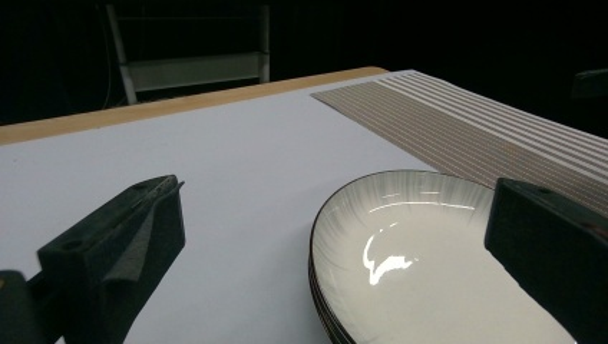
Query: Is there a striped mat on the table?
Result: Yes, a striped mat lies on the table.
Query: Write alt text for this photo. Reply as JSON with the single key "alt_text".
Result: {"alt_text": "A stack of pale plates with dark rims on a white-topped table, with a striped mat behind and dark gripper fingers on either side."}
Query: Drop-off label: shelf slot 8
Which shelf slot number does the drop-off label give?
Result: Slot 8
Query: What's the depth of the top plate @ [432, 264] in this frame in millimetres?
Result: 232
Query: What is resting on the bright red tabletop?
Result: The tabletop is white, not red; plates and a striped mat are on it.
